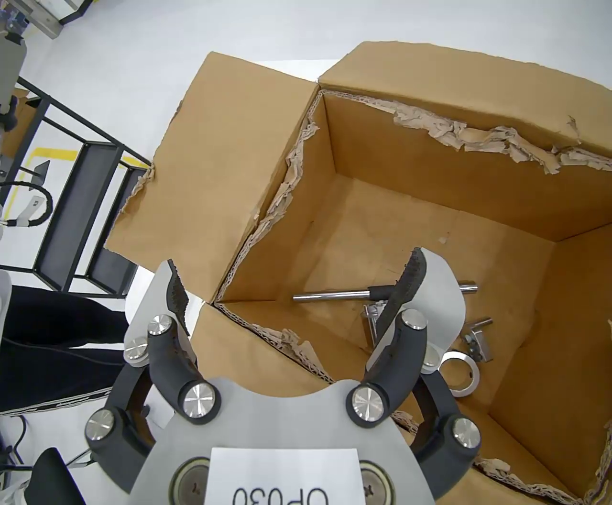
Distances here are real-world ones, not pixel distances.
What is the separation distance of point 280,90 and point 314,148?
65 mm

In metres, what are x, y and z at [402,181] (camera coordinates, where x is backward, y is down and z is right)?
(-0.295, -0.082, 0.141)

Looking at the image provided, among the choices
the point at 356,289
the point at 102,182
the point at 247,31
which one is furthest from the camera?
the point at 247,31

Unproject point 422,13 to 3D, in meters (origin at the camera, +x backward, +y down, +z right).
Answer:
(-1.089, -1.218, 0.685)

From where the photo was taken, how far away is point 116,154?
3.604ft

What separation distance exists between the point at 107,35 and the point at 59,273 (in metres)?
2.731

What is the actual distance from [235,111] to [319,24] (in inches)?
64.05

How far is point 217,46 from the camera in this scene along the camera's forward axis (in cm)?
156.4

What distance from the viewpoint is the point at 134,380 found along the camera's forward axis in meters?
0.077

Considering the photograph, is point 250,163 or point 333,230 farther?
point 333,230

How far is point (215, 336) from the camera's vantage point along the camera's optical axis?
0.197 metres

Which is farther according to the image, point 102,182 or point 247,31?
point 247,31

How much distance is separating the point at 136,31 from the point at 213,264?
9.966 ft

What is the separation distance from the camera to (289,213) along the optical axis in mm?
263

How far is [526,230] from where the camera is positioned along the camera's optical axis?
267 millimetres

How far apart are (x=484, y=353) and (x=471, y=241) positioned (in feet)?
0.449

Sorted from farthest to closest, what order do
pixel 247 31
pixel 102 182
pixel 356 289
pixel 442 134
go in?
pixel 247 31, pixel 102 182, pixel 356 289, pixel 442 134

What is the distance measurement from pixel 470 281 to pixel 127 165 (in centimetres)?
185.2

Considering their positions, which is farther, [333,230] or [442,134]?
[333,230]

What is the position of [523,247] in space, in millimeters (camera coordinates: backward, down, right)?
(-267, 4, 292)

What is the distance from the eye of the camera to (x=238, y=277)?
0.220m

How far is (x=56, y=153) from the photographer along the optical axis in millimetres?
2010

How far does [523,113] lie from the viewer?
0.158 m
